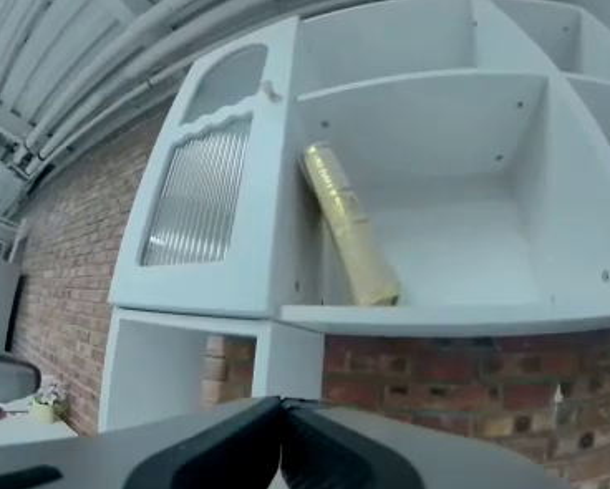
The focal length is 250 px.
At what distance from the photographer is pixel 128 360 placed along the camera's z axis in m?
0.321

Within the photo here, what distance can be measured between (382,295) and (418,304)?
0.234m

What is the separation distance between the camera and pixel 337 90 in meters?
0.349

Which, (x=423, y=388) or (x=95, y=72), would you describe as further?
(x=95, y=72)

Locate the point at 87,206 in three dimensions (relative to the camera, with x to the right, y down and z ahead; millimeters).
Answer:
(-1290, -267, 1187)

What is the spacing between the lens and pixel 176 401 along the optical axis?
15.76 inches

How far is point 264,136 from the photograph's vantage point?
335 mm

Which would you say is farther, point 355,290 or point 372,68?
point 372,68

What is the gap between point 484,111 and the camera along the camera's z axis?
340mm

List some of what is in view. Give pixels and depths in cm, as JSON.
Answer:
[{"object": "book", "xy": [347, 247], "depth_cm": 27.1}]

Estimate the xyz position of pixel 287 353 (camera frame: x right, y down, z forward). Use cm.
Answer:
(-1.9, 12.5, 26.9)

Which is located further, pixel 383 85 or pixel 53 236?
pixel 53 236

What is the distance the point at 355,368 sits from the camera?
47.7 centimetres

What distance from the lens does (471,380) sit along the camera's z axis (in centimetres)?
40.4

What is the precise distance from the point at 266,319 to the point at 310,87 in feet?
1.436

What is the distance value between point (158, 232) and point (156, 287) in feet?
0.318

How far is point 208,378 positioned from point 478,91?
80.4 centimetres

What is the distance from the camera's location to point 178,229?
33.7 cm
